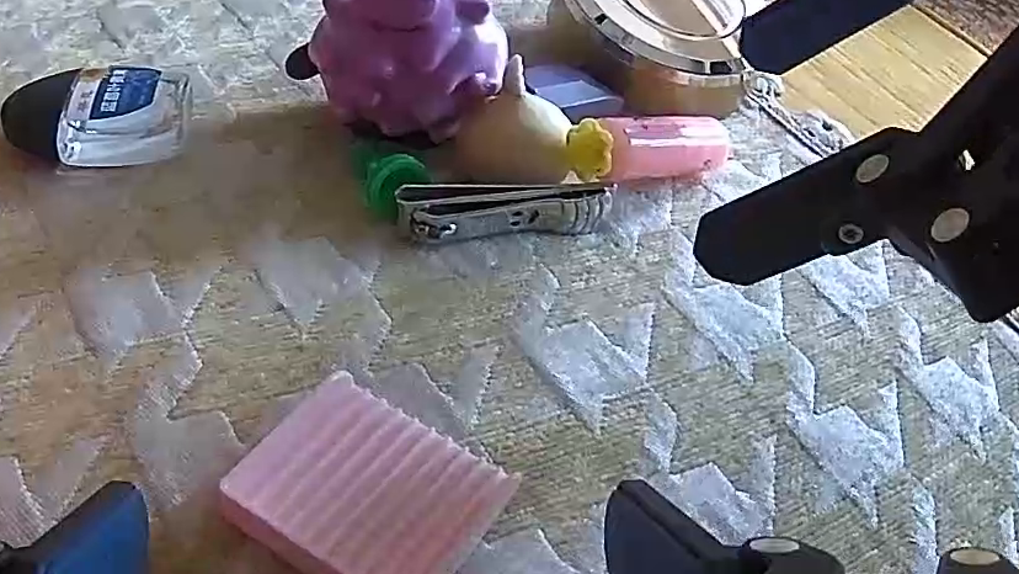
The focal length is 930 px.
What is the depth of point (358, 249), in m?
0.226
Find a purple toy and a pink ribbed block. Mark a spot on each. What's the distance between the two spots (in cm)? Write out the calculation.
Purple toy: pixel (404, 47), depth ~ 22.4 cm
Pink ribbed block: pixel (357, 492), depth ~ 16.7 cm
Difference across the image ~ 9.7 cm
Depth difference = 22.4 - 16.7 = 5.7 cm
Total distance = sqrt(difference across the image**2 + depth difference**2) = sqrt(9.7**2 + 5.7**2) = 11.3 cm
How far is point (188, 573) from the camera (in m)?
0.158
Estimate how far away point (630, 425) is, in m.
0.191
